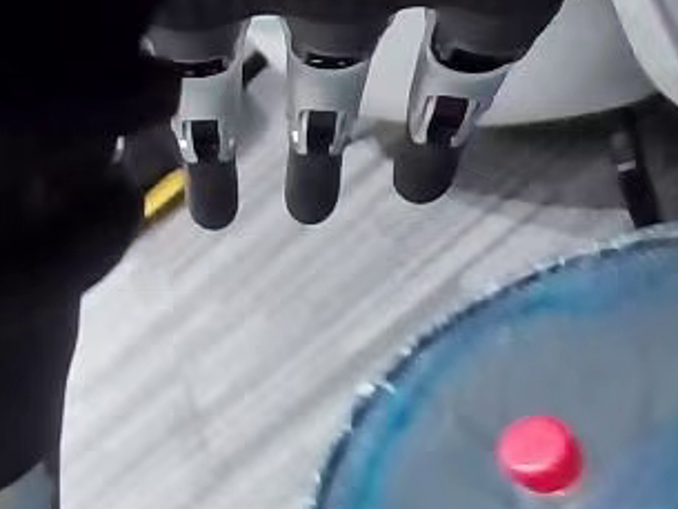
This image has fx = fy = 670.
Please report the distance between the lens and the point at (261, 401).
About 731 mm.
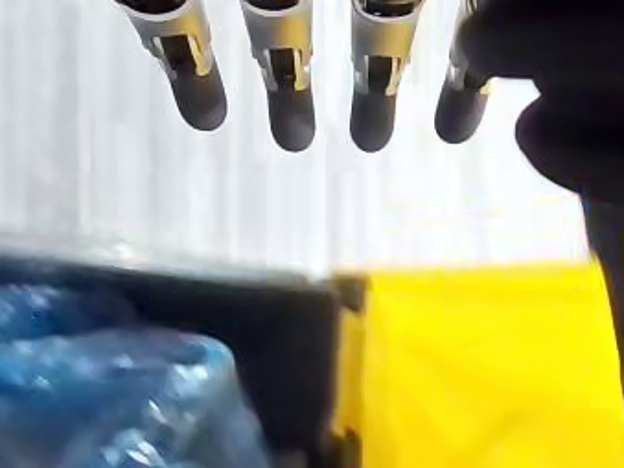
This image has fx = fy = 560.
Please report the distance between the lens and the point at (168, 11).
About 130 mm.
